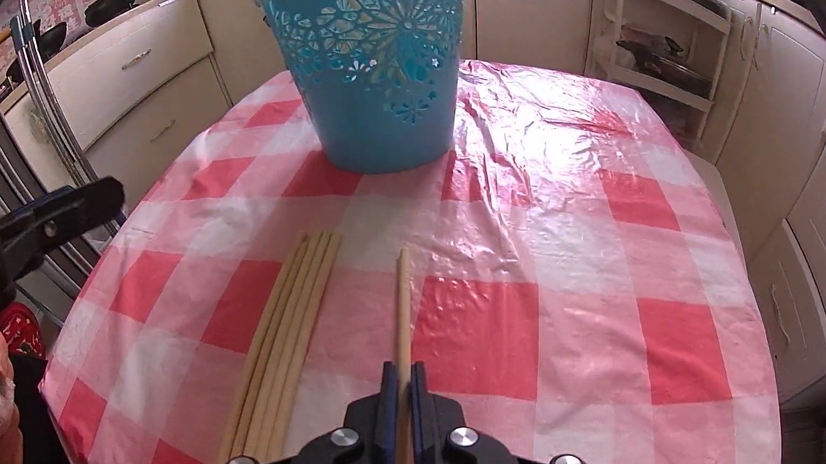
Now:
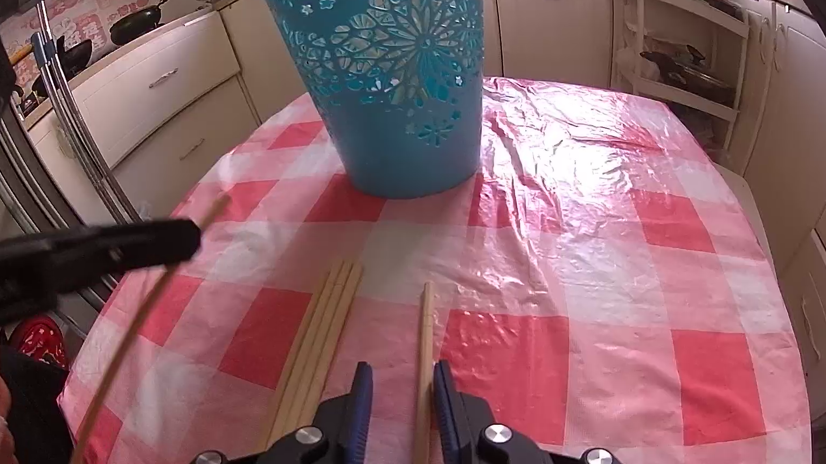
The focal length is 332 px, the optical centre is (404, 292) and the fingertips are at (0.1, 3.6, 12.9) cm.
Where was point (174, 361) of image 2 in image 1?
[156, 336]
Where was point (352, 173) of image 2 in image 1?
[328, 150]
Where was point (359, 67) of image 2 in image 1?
[342, 47]
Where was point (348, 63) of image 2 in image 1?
[332, 43]
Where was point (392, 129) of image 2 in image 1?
[370, 107]
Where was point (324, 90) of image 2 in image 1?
[306, 69]
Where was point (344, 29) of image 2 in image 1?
[329, 11]
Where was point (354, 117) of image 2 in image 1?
[334, 95]
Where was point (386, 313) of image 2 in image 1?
[364, 280]
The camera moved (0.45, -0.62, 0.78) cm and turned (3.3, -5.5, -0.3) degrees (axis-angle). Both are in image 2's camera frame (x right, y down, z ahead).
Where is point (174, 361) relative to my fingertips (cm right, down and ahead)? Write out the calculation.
Same point in image 1: (156, 336)
Lens distortion: too large to triangulate
Depth ≈ 15.8 cm
Right of the camera ≈ -13.6 cm
Down from the camera ≈ 4.1 cm
From the fingertips = (right, down, depth) - fingertips = (-13.6, 4.1, 15.8) - (0.1, 3.6, 12.9) = (-13.7, 0.5, 2.9) cm
Between the fingers? no
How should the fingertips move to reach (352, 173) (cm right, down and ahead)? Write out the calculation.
Same point in image 1: (328, 150)
Lens distortion: too large to triangulate
Depth ≈ 21.7 cm
Right of the camera ≈ -3.6 cm
Down from the camera ≈ -8.2 cm
From the fingertips = (right, down, depth) - fingertips = (-3.6, -8.2, 21.7) - (0.1, 3.6, 12.9) = (-3.7, -11.8, 8.8) cm
Between the fingers? no
